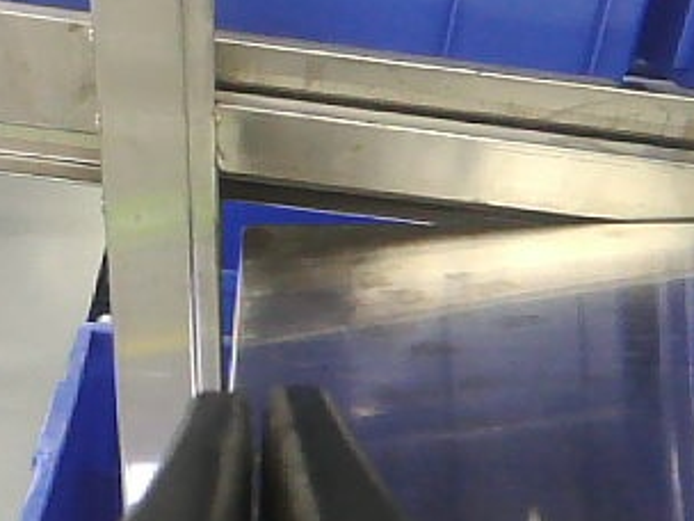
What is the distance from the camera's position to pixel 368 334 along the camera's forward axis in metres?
0.523

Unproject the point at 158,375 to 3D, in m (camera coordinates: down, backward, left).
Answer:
(0.068, -0.663, 0.111)

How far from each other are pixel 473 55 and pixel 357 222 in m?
0.164

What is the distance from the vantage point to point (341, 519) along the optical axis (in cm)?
9.3

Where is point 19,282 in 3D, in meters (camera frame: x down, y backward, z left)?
(0.050, -2.478, 0.733)

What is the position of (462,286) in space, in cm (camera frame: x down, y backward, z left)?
(1.3, -57.1, -5.7)

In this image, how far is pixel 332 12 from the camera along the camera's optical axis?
2.402 ft

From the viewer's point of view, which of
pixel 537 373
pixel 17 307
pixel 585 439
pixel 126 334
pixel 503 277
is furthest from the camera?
pixel 17 307

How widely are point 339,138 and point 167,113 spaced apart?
0.098 m

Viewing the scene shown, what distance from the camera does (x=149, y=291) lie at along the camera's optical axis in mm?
641

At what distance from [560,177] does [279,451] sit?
1.855ft

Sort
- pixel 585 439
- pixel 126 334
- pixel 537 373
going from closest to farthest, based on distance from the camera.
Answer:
pixel 585 439, pixel 537 373, pixel 126 334

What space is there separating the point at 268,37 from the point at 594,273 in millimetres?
234

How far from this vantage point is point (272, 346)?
0.510 m

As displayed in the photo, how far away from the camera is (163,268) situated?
2.089ft

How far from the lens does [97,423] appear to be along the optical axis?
3.322 feet

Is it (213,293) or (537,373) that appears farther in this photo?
(213,293)

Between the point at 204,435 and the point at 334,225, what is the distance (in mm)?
542

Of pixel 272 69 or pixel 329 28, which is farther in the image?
pixel 329 28

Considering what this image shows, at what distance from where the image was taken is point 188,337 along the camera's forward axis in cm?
65.5

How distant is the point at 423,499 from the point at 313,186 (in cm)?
27.6

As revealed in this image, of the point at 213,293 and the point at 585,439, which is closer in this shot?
the point at 585,439

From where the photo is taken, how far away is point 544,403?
469mm
